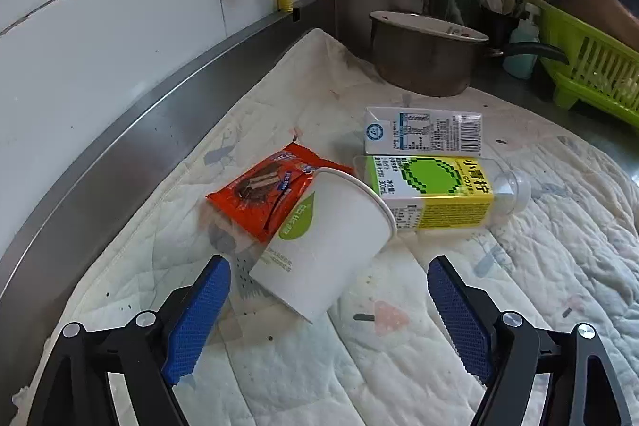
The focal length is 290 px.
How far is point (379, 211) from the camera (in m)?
0.177
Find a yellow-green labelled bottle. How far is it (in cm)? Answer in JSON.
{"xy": [440, 191], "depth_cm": 20.6}
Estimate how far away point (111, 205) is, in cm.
15.8
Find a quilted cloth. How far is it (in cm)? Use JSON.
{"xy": [374, 372], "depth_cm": 15.8}
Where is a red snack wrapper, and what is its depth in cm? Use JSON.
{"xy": [270, 191], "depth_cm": 23.6}
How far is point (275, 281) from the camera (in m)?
0.153
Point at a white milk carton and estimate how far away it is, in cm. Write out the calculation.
Pixel: (424, 132)
Edge pixels: (423, 155), (424, 108)
Size in the image = sqrt((424 - 423)^2 + (155 - 108)^2) = 47 px
Physical size ≈ 4.0 cm
Distance = focal length * physical size / size in the image = 290 * 4.0 / 47 = 24.7 cm
